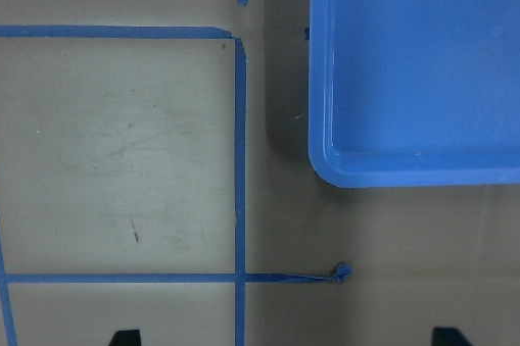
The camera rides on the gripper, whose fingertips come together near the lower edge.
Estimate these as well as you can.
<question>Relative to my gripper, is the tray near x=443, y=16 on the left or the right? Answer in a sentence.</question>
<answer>With respect to the fingers, the tray near x=443, y=16 is located on the right.</answer>
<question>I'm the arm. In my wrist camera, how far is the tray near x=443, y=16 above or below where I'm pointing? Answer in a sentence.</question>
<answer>Seen from the wrist camera, the tray near x=443, y=16 sits off the gripper axis vertically, at 0.158 meters up.</answer>
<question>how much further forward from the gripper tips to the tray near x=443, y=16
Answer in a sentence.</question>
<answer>The approach depth from the fingertips to the tray near x=443, y=16 is about 0.264 meters.</answer>
